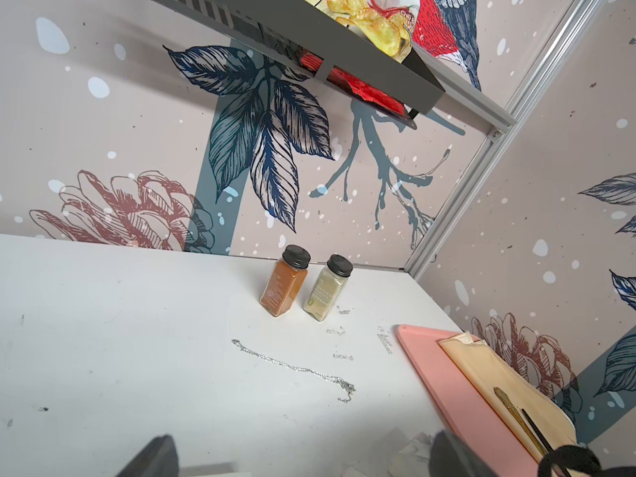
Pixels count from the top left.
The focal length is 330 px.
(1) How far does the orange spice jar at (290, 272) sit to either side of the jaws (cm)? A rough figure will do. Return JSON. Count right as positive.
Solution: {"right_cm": -2}
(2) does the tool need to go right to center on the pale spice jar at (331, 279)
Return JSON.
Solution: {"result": true}
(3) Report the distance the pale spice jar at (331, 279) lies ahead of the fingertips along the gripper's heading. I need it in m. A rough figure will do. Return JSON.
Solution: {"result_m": 0.40}
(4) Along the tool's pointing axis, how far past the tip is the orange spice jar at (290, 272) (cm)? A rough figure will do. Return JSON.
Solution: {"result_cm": 37}
